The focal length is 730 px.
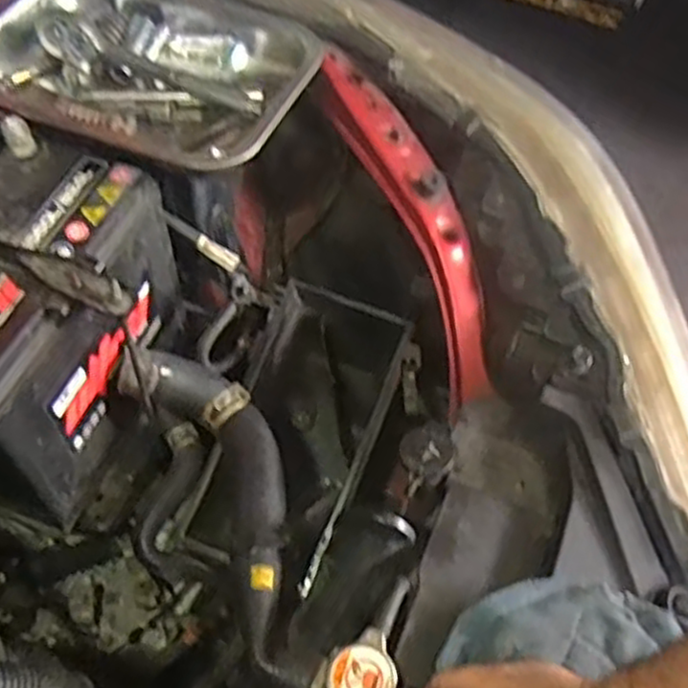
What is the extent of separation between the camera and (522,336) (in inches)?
23.29

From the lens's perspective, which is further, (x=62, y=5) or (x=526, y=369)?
(x=62, y=5)

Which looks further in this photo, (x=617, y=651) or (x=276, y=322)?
(x=276, y=322)

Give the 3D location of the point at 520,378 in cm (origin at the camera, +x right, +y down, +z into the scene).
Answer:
(14.4, 2.9, 58.9)

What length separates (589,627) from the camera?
447 millimetres

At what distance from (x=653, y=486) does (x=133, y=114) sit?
49.1 cm

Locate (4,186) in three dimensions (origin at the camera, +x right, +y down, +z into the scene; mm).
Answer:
(-250, -114, 558)

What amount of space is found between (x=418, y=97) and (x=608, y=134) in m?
2.096

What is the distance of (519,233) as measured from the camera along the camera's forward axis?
1.982 ft

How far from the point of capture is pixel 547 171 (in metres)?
0.631

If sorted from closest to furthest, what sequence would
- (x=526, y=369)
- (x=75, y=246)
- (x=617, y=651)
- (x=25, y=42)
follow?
(x=617, y=651) < (x=75, y=246) < (x=526, y=369) < (x=25, y=42)

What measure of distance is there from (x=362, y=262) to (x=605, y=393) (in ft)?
1.410

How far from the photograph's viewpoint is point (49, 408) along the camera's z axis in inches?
20.82

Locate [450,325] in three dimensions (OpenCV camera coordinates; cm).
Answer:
(9.1, -1.5, 62.3)

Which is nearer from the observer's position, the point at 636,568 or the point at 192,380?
the point at 636,568

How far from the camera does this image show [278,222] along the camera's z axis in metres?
0.811

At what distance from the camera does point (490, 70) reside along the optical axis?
68.1 cm

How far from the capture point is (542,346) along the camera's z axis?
0.580 metres

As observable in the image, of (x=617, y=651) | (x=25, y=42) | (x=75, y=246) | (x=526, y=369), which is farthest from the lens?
(x=25, y=42)

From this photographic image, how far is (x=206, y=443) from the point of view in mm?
617

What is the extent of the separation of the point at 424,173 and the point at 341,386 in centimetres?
23.7

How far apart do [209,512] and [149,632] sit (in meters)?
0.204

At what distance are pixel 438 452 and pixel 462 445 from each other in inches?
1.37
